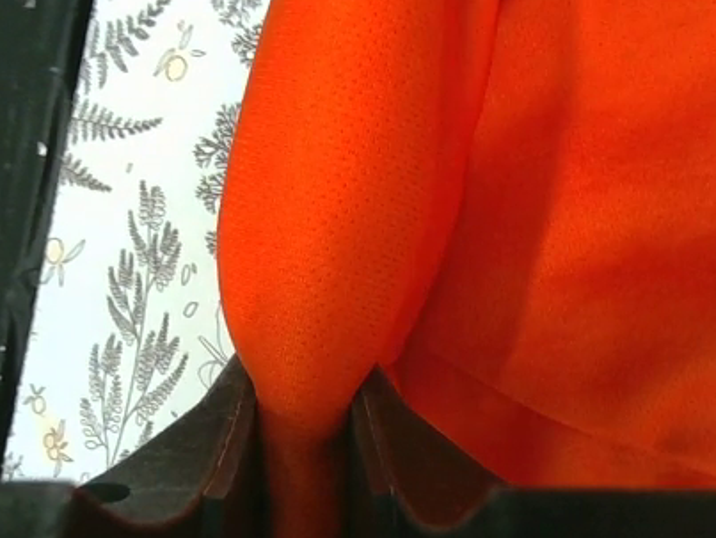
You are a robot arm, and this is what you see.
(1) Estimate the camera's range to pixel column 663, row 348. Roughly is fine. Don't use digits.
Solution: Fourteen centimetres
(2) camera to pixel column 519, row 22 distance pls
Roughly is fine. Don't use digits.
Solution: Fifteen centimetres
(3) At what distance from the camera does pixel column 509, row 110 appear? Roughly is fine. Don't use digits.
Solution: Fifteen centimetres
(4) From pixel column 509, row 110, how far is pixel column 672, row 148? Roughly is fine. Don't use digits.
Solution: Three centimetres
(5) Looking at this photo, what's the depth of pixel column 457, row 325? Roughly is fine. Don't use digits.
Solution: Sixteen centimetres
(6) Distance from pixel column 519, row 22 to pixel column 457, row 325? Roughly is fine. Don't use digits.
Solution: Seven centimetres
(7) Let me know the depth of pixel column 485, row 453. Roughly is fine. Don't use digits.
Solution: Sixteen centimetres
